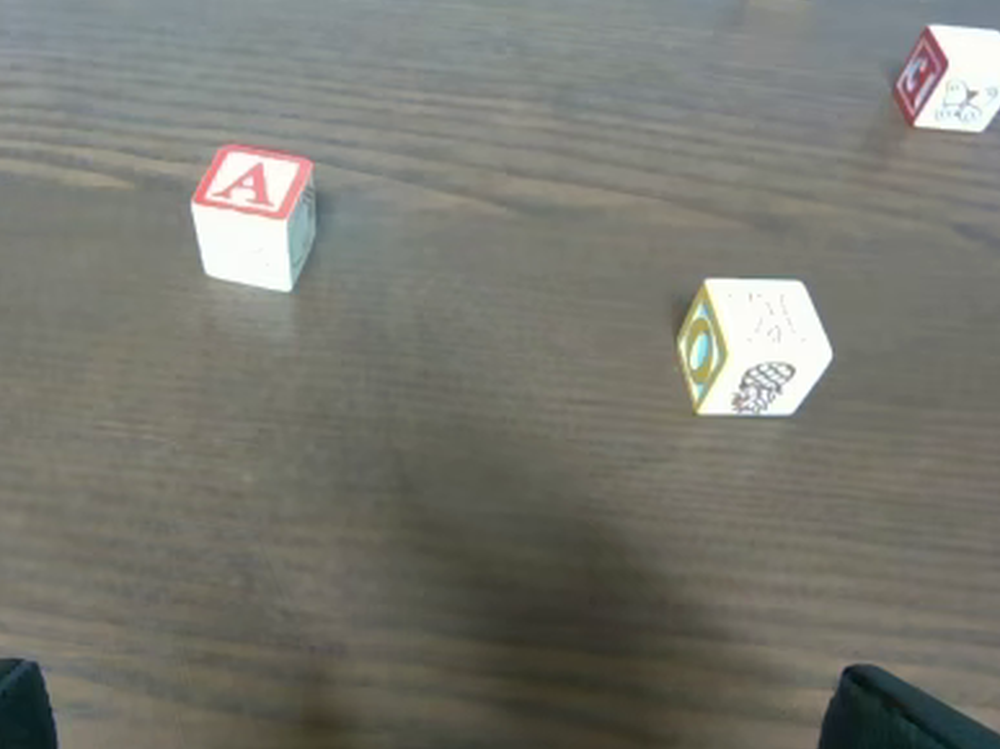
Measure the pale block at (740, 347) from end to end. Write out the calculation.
Actual size ≈ 4.3 cm
Edges: (678, 347), (828, 347)
Apparent size = 828 - 678 = 150 px
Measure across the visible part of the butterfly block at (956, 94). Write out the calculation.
Actual size ≈ 3.9 cm
Edges: (954, 130), (962, 30)
Apparent size = √((962 - 954)² + (130 - 30)²) = 100 px
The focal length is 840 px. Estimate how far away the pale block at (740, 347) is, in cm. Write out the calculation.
Depth = focal length · actual size / apparent size = 840 · 4.3 / 150 = 24.1 cm
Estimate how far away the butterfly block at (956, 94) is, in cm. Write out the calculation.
Depth = focal length · actual size / apparent size = 840 · 3.9 / 100 = 32.8 cm
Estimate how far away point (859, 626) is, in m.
0.217
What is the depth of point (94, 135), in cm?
31.0
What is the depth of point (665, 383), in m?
0.259
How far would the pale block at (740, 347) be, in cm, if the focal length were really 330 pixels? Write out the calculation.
Depth = focal length · actual size / apparent size = 330 · 4.3 / 150 = 9.5 cm
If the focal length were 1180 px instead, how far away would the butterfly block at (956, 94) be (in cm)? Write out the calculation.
Depth = focal length · actual size / apparent size = 1180 · 3.9 / 100 = 46.0 cm
